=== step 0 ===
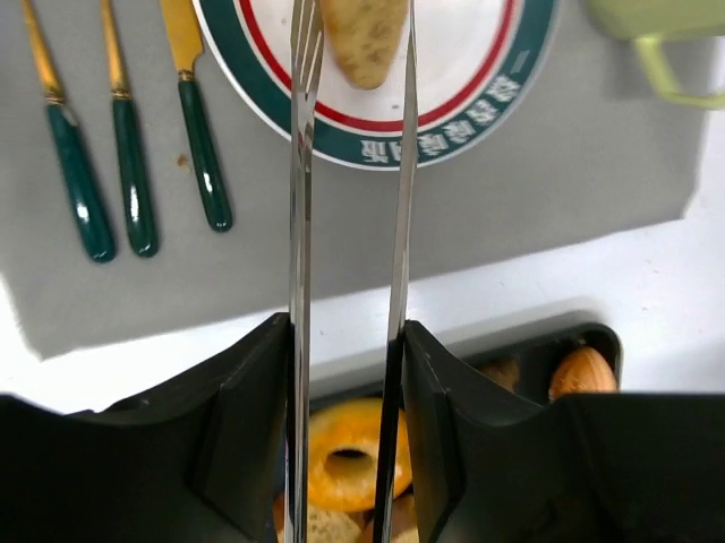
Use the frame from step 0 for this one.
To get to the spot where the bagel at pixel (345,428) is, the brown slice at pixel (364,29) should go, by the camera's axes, 1.2 cm to the left, 22.4 cm down and 7.3 cm forward.
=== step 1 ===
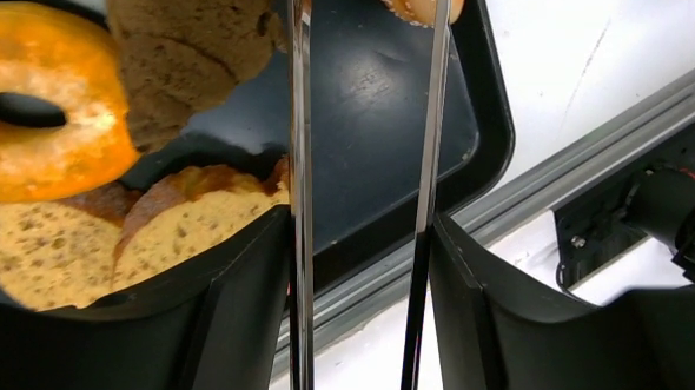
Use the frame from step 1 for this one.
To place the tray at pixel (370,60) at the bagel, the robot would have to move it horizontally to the left in the image.
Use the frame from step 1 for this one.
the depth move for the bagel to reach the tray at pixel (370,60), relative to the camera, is farther
